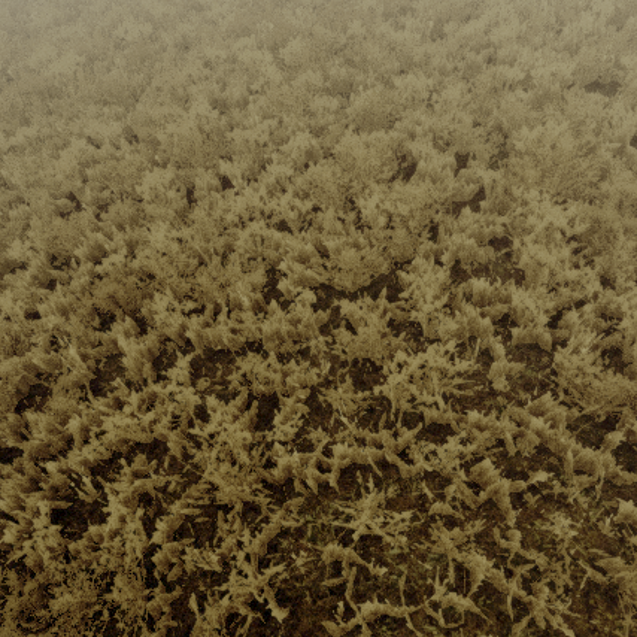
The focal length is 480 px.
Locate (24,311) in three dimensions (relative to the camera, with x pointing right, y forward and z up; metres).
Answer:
(-3.72, 5.73, 0.10)

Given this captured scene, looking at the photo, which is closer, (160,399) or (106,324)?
(160,399)

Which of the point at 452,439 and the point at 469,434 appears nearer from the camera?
the point at 452,439

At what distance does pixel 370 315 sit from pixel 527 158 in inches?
107

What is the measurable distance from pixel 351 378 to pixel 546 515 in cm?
183

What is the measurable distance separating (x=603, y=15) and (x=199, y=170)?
258 inches

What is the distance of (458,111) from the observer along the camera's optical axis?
668 centimetres

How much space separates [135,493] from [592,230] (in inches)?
206

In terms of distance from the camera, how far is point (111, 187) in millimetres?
6614

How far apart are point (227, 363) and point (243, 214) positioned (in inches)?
74.3

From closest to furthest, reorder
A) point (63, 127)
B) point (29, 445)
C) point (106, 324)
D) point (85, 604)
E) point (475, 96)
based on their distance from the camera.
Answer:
point (85, 604) < point (29, 445) < point (106, 324) < point (475, 96) < point (63, 127)

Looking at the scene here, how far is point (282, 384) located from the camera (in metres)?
4.65

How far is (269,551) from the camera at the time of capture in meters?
3.96

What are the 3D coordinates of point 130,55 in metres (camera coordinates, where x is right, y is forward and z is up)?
(-3.71, 8.83, 5.16)

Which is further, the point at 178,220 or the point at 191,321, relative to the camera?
the point at 178,220

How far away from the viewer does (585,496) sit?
13.0 ft

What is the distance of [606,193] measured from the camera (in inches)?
211

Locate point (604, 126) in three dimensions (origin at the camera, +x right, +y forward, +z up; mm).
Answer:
(3538, 6139, 2416)

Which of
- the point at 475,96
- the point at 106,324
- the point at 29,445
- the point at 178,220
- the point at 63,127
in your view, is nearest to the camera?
the point at 29,445

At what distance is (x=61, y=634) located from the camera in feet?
10.6

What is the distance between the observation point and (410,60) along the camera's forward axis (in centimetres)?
779

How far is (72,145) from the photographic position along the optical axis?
7.20 meters

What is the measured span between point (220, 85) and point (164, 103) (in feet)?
3.65
